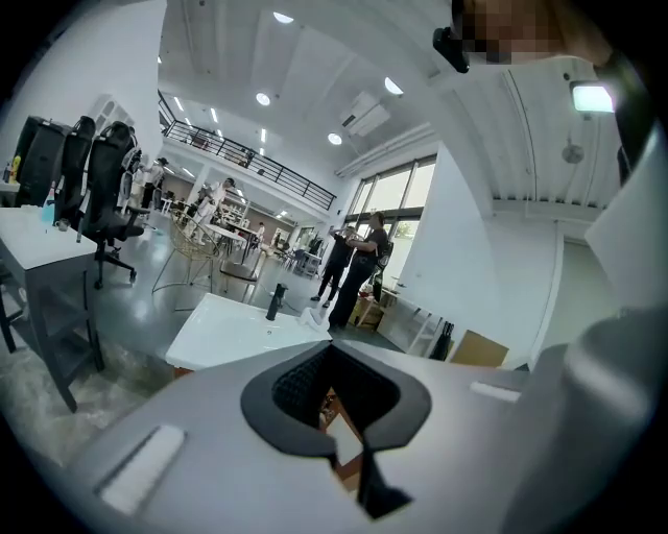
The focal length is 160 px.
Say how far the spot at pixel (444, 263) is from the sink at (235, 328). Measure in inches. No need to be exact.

109 inches

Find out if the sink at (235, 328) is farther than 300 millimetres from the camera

yes

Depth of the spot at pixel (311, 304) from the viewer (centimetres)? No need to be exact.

267 centimetres

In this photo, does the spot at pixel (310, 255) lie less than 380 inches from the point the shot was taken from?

yes

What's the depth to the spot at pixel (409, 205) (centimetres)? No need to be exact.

353 centimetres

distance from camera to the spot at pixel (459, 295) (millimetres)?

1829 millimetres

